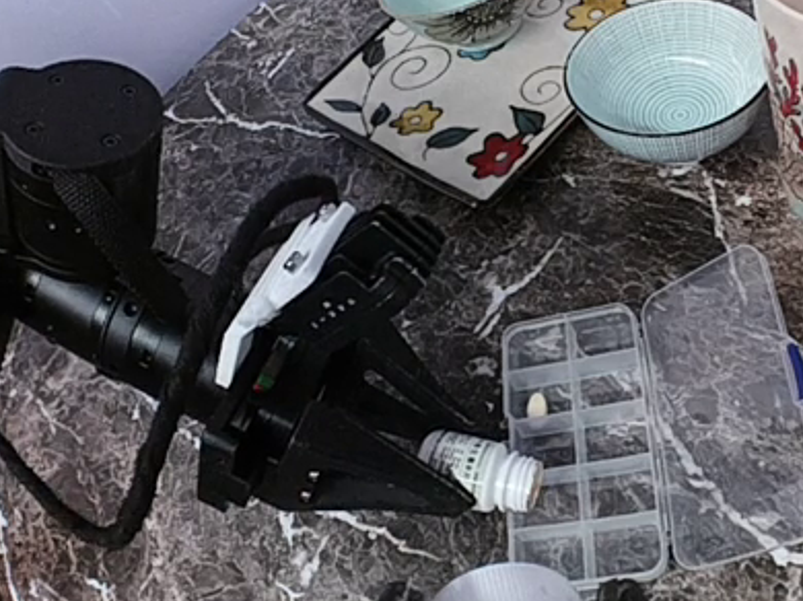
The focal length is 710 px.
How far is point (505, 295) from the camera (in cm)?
37.2
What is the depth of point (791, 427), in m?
0.28
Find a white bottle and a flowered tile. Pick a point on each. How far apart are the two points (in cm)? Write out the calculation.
White bottle: at (501, 478), depth ≈ 26.9 cm
Flowered tile: at (460, 118), depth ≈ 45.1 cm
Gap in the image plane ≈ 17.8 cm
Depth gap = 45.1 − 26.9 = 18.2 cm
Total distance = √(gap in the image plane² + depth gap²) = √(17.8² + 18.2²) = 25.5 cm
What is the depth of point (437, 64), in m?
0.49
